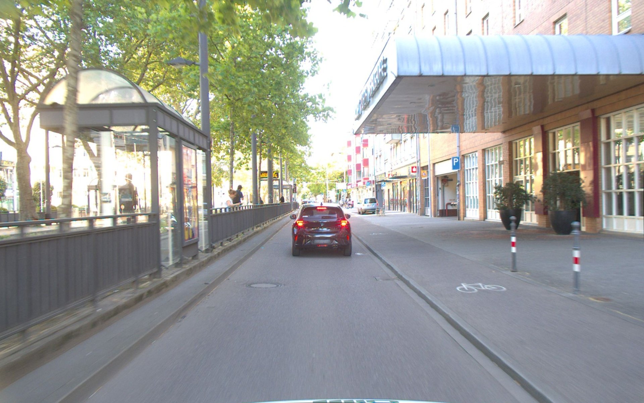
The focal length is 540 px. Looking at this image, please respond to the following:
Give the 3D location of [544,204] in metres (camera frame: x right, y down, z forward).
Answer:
(7.59, 0.20, 18.94)

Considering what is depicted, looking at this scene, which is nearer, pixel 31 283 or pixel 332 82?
pixel 31 283

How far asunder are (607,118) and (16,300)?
1855cm

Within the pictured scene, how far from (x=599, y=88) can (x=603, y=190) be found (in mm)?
3850

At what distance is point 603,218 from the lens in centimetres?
1832

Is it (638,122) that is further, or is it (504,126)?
(504,126)

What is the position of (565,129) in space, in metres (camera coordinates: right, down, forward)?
(9.21, -2.53, 20.92)

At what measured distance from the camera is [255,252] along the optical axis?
630 inches

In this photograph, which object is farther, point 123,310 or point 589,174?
point 589,174

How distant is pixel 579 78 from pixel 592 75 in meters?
0.37

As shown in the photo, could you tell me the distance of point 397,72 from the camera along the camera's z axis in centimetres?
1422

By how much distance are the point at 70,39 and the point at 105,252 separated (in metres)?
2.41

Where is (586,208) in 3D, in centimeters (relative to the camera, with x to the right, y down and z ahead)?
(878, 33, 1835)

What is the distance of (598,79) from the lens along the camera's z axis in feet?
48.7

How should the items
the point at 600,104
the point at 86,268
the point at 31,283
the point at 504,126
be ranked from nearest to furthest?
the point at 31,283 → the point at 86,268 → the point at 600,104 → the point at 504,126

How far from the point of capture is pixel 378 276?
11565 millimetres

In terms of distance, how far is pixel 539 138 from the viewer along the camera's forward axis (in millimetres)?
22474

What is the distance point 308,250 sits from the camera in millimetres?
14531

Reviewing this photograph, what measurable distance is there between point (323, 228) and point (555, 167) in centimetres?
1226

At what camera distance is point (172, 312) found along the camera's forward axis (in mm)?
7035

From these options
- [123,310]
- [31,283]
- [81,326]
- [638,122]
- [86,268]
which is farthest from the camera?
[638,122]

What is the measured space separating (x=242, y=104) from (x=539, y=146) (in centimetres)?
1232

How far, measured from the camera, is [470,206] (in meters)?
33.1
